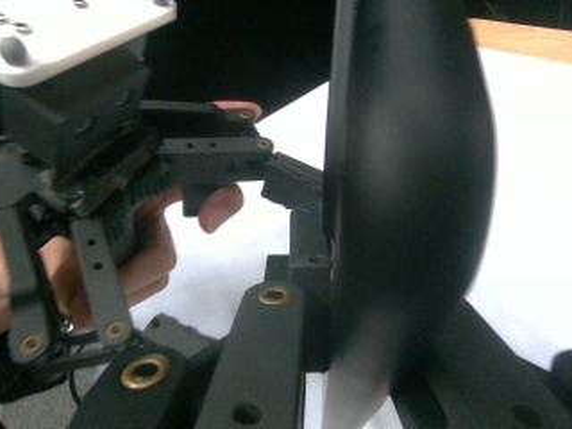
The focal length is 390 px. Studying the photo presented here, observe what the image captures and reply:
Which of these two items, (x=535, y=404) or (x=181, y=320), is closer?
(x=535, y=404)

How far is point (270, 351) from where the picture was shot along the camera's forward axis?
0.195 feet

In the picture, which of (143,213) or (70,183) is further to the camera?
(143,213)

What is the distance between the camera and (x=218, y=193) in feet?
0.608

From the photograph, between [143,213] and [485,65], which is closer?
[143,213]

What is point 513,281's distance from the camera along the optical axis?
23.3cm

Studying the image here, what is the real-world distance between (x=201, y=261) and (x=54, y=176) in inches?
8.27

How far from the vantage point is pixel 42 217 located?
0.145 meters

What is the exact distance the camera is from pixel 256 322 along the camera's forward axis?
0.066 m

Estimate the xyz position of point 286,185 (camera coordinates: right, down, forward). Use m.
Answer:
(0.000, -0.013, 0.175)

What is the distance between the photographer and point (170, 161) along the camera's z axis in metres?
0.164

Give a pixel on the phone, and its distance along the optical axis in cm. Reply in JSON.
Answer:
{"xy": [404, 179], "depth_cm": 4.0}

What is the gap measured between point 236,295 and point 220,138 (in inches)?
6.22

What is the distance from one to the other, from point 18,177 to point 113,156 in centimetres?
3.3

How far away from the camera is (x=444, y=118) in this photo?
0.123ft

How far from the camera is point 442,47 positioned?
0.038 m

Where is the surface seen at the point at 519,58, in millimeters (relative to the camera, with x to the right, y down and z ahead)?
(245, -164, 400)

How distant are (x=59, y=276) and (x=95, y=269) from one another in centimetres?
2.9
